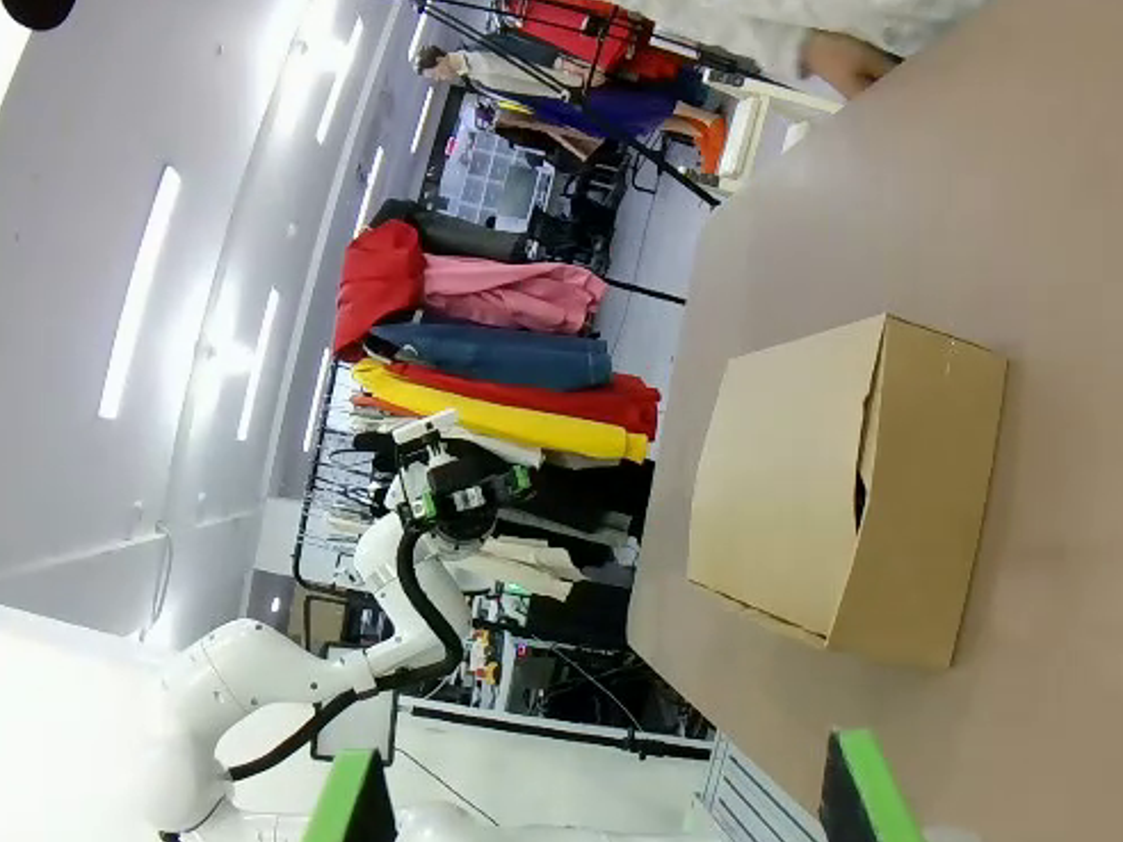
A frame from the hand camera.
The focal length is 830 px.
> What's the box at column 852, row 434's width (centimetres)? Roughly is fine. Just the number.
18
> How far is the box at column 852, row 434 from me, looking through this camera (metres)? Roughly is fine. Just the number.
0.43
